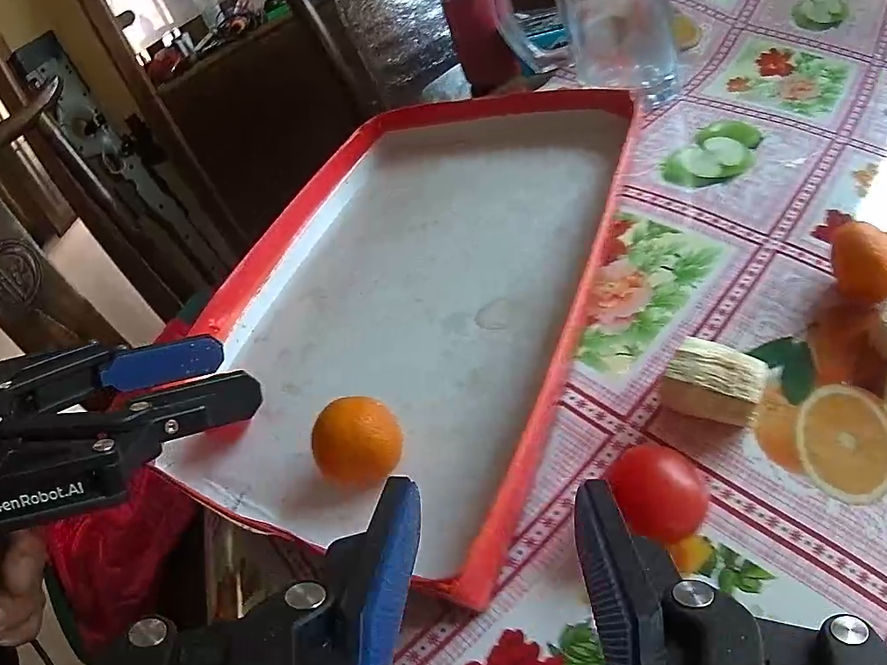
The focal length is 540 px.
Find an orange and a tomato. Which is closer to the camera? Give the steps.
Orange: at (358, 437), depth ≈ 18.9 cm
Tomato: at (661, 495), depth ≈ 14.9 cm
Compare the depths: 14.9 < 18.9
Answer: tomato
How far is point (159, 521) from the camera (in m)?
0.501
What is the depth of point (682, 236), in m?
0.250
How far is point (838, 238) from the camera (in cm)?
18.9
